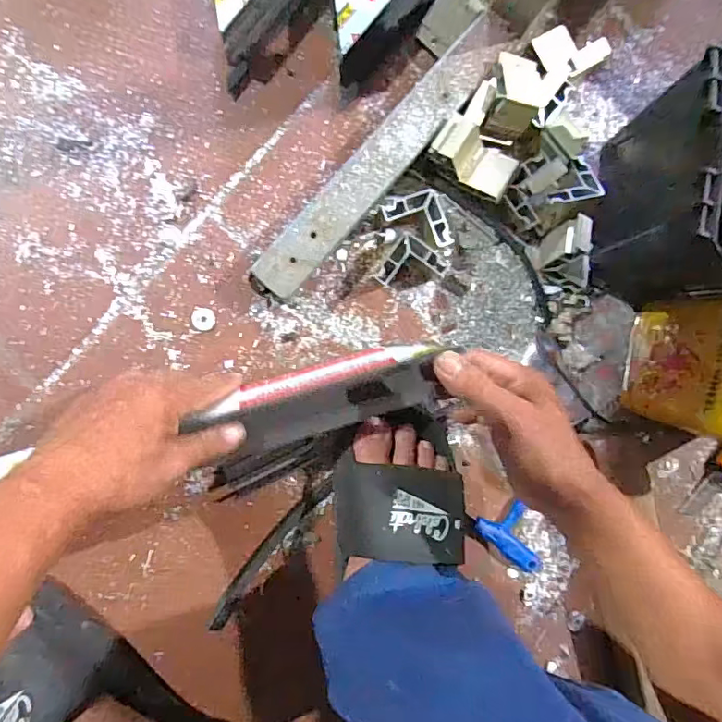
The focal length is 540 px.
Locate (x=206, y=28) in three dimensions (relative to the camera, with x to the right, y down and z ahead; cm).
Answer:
(-13.5, -29.1, 46.7)

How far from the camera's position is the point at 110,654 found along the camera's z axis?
453 millimetres

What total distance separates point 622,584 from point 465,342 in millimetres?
235

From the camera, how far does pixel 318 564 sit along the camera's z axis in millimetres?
485

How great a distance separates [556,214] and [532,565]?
1.040 feet

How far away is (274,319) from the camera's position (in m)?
0.479

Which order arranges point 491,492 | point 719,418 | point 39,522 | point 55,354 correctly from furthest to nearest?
point 491,492
point 55,354
point 719,418
point 39,522

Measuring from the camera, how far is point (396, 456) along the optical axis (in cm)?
45.9

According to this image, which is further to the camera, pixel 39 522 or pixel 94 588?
pixel 94 588

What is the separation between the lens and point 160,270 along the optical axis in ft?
1.533

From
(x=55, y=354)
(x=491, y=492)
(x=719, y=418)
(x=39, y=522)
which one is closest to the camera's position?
(x=39, y=522)

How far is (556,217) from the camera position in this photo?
1.528 feet

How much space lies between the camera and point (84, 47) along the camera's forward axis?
45.3 centimetres

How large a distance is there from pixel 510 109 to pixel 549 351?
0.695 feet

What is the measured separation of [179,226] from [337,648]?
1.182ft

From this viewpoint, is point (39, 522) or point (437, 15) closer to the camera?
point (39, 522)

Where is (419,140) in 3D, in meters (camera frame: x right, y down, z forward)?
(0.049, -0.184, 0.449)

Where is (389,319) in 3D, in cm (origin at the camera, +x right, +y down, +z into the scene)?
(2.6, -3.8, 49.2)

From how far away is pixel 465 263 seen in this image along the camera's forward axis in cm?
49.7

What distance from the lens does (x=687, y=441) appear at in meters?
0.527

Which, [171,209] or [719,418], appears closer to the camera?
[719,418]

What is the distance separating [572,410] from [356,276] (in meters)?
0.238

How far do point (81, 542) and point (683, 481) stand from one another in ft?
1.838
